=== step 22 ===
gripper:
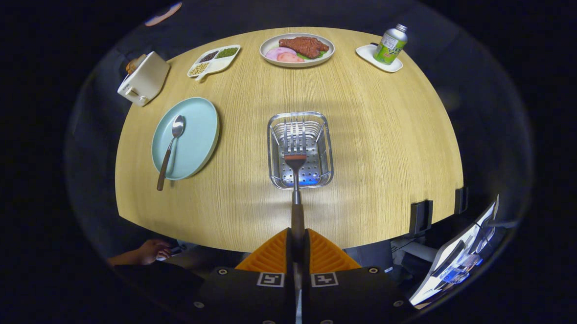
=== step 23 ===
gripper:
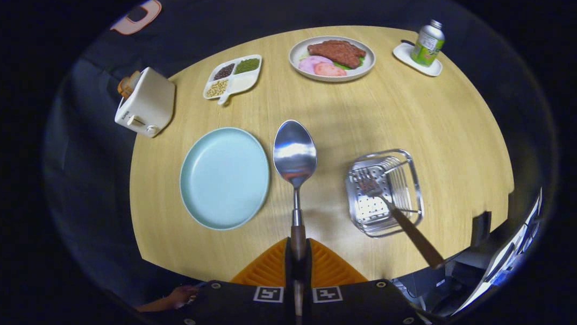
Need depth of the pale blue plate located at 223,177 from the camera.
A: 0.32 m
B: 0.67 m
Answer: A
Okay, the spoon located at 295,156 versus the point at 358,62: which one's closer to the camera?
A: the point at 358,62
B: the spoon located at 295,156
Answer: B
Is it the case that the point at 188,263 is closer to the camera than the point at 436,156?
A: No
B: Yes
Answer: A
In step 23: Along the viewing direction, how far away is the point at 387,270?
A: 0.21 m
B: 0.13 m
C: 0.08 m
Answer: A
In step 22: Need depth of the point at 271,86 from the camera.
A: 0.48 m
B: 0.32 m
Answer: B
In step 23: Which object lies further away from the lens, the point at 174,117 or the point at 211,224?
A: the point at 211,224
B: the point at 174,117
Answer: B
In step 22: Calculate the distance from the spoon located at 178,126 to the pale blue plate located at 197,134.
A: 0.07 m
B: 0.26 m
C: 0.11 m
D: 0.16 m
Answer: A
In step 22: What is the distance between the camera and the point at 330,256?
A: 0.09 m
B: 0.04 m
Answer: A
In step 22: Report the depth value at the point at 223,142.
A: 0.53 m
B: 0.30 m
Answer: B
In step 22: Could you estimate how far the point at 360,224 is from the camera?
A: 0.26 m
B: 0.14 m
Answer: A
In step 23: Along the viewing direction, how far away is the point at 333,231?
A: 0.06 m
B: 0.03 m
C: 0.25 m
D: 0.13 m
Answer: C
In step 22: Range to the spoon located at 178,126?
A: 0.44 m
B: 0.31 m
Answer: B
